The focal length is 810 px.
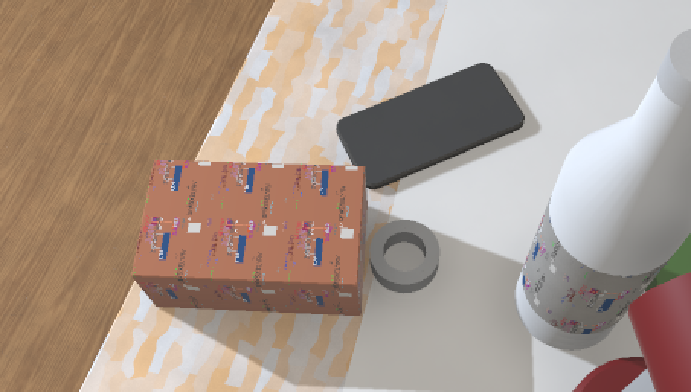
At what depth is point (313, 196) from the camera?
577mm

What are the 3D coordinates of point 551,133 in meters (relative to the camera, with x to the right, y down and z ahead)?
(0.170, -0.052, 0.666)

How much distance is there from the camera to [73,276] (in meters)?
1.566

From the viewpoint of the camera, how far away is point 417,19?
0.727 metres

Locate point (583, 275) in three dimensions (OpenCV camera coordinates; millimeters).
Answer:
(137, 46, 465)

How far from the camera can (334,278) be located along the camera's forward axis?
54.8 cm

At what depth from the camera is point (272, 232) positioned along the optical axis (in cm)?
56.6

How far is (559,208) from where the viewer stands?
1.462 feet

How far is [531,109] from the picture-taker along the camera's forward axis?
67.8 centimetres

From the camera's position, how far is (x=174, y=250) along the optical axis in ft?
1.848

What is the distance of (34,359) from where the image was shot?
58.87 inches

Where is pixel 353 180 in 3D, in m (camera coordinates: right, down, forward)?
(0.005, -0.011, 0.581)
